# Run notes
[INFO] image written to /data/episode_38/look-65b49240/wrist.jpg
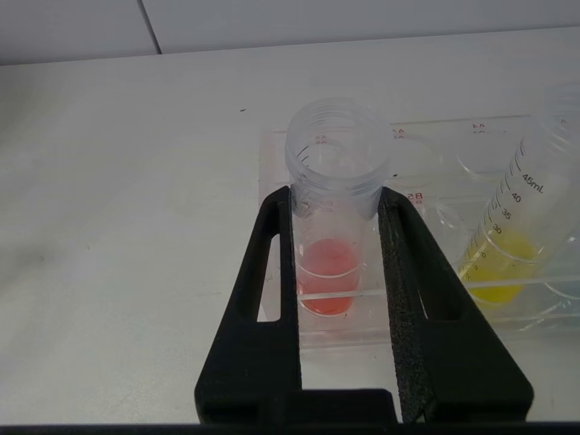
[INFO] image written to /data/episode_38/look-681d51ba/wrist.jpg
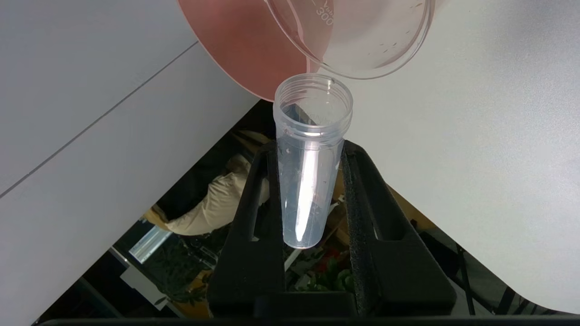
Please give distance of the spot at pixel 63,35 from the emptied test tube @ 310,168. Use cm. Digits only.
29.2
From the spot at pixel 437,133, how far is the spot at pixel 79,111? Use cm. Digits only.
40.1
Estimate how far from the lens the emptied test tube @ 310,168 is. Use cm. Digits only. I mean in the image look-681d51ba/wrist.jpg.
12.3
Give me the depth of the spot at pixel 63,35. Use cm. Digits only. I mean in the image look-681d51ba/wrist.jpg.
27.3
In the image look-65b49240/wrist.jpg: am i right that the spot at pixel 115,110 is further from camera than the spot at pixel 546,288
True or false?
True.
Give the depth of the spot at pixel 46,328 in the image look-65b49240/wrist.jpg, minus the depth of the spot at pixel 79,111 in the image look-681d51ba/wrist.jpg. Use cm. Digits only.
-13.1
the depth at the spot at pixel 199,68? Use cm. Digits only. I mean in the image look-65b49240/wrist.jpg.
32.9
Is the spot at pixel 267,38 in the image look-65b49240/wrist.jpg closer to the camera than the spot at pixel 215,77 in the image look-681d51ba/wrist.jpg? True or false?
True.
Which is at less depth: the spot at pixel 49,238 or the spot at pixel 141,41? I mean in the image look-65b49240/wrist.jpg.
spot at pixel 49,238
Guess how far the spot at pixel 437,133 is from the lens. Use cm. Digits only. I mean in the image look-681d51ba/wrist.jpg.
28.0
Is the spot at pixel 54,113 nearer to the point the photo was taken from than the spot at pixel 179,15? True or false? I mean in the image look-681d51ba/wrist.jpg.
True.
